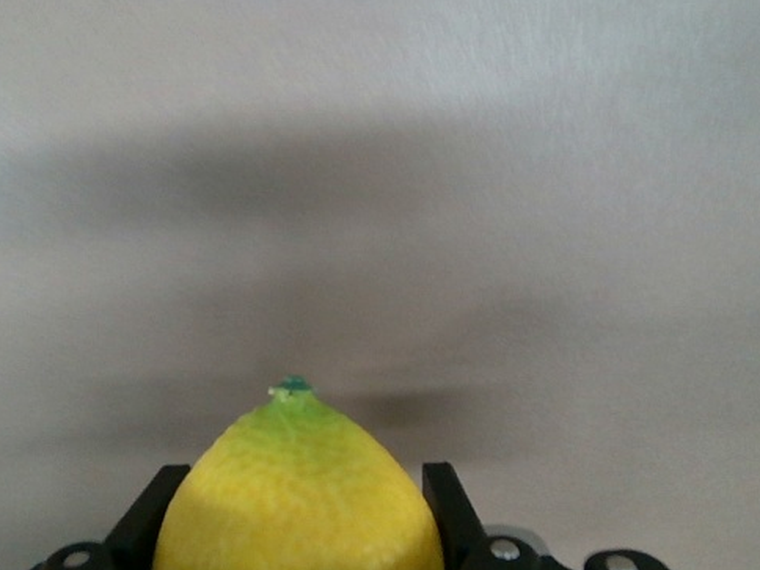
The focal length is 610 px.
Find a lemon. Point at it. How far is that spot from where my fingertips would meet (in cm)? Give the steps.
Where the fingertips would meet: pixel (307, 484), depth ≈ 16.4 cm
Lemon: pixel (300, 534), depth ≈ 10.2 cm
Ahead = object depth - fingertip depth = 10.2 - 16.4 = -6.2 cm
Right of the fingertips ≈ 0.3 cm
Down from the fingertips ≈ -1.4 cm
Total distance = √(ahead² + right² + down²) = √((-6.2)² + 0.3² + (-1.4)²) = 6.4 cm
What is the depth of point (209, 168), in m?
0.176
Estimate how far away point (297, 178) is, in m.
0.174
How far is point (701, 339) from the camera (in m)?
0.175
